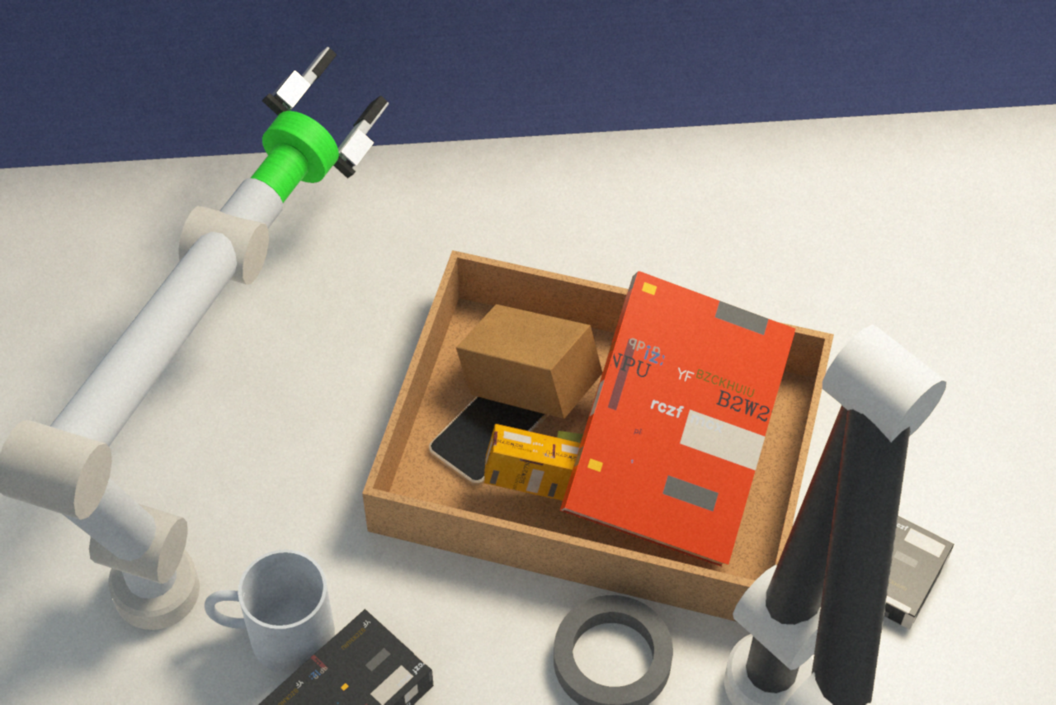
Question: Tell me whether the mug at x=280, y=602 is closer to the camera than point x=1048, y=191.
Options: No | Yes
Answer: Yes

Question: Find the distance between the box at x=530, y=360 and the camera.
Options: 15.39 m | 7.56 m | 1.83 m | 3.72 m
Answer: 1.83 m

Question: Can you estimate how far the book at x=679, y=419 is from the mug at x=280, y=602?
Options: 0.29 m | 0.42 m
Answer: 0.42 m

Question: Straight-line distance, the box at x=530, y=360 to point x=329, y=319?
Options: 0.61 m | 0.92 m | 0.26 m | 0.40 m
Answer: 0.26 m

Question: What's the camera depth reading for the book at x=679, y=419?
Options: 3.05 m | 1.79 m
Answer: 1.79 m

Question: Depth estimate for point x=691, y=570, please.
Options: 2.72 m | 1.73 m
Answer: 1.73 m

